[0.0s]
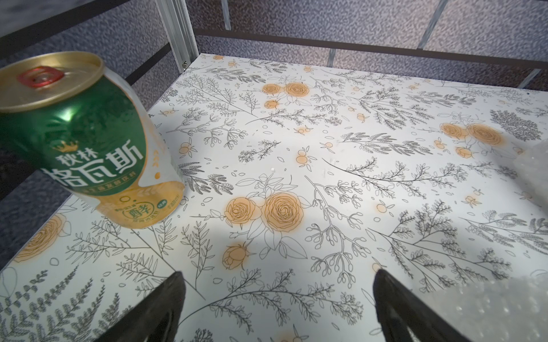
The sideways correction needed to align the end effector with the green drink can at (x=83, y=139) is 9.8 cm left.
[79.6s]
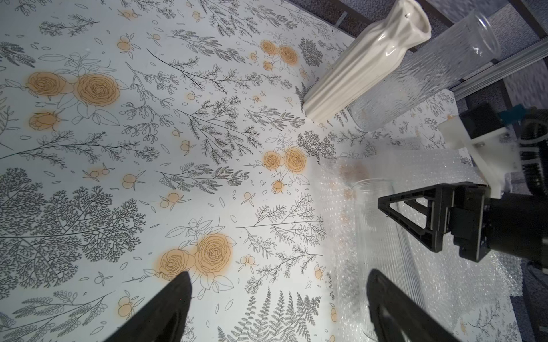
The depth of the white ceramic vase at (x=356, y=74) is 24.7 cm.
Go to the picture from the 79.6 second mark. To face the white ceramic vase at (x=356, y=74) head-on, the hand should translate 10.2 cm right and 7.9 cm up.
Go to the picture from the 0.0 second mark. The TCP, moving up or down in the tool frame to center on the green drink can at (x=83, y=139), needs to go 5.7 cm up.
